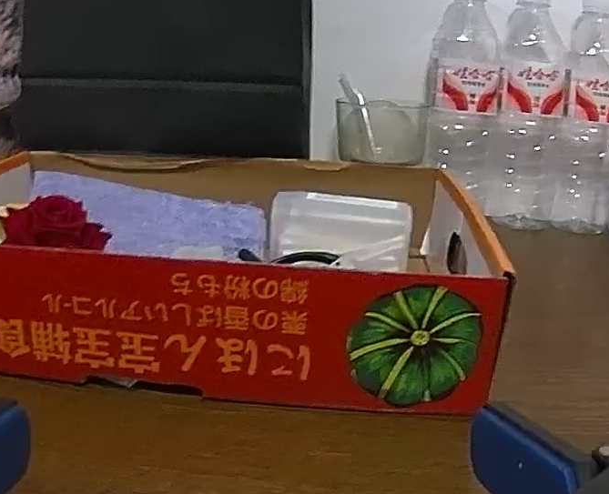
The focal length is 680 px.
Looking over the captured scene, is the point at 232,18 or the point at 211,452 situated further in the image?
the point at 232,18

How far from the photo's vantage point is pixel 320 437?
0.281m

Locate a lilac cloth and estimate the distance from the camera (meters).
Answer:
(150, 211), 0.385 meters

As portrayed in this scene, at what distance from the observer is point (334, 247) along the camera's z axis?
15.54 inches

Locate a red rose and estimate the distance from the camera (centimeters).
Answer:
(55, 225), 30.2 centimeters

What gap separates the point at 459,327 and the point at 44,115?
16.67 inches

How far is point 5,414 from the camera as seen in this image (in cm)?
11.4

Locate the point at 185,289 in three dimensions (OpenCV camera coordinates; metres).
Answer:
(-0.051, 0.018, 0.284)

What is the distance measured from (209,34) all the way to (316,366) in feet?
1.087

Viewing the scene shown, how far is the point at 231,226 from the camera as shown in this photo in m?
0.397

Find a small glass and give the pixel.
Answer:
(378, 129)

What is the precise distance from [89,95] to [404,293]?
1.240 ft

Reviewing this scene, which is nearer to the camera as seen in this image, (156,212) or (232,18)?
(156,212)

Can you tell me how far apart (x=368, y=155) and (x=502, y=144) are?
125 millimetres

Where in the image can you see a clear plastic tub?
(341, 225)

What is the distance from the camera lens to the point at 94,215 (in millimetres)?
363

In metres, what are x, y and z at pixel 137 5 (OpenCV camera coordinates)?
(-0.137, -0.201, 0.525)

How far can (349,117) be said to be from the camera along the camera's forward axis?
0.596 metres

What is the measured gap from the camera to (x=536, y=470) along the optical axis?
0.104 m

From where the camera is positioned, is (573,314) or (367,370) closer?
(367,370)

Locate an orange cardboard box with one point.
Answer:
(187, 320)

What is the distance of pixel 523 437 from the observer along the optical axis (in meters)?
0.111
